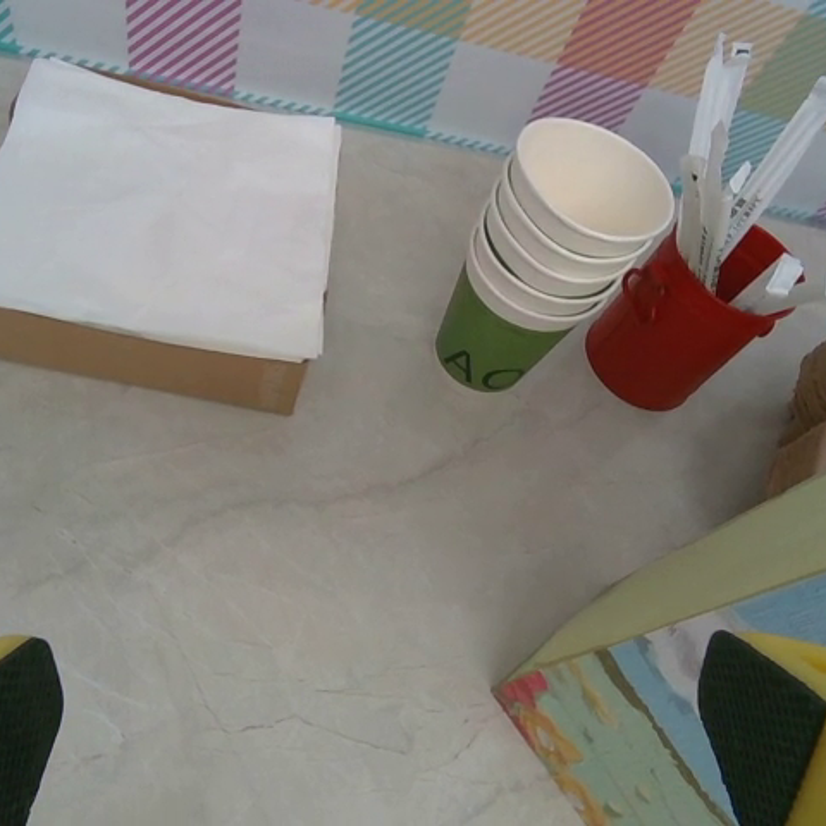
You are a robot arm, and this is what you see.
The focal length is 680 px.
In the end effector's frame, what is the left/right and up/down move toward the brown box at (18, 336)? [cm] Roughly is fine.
20 cm left; 5 cm down
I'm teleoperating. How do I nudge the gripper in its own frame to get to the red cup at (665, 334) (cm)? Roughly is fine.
19 cm right; 8 cm down; 36 cm forward
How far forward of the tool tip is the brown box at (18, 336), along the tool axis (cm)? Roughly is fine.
roughly 29 cm
